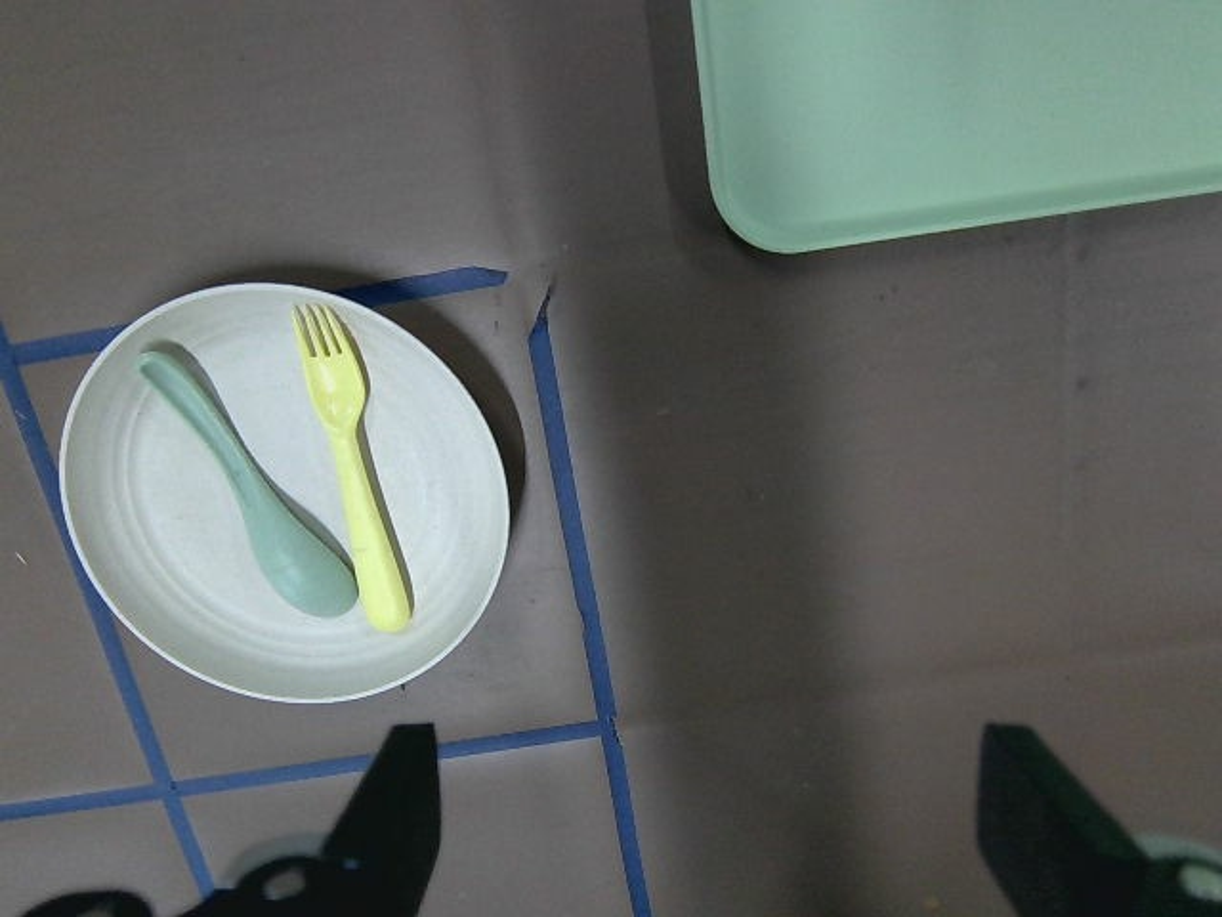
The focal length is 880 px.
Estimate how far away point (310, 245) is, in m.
0.40
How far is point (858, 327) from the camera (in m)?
0.41
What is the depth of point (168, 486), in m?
0.42
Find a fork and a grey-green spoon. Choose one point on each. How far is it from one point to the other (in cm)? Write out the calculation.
Fork: pixel (329, 354), depth ≈ 39.5 cm
Grey-green spoon: pixel (298, 564), depth ≈ 42.6 cm
Offset across the image ≈ 10.1 cm
Depth offset = 42.6 − 39.5 = 3.1 cm
Total distance = √(offset across the image² + depth offset²) = √(10.1² + 3.1²) = 10.6 cm
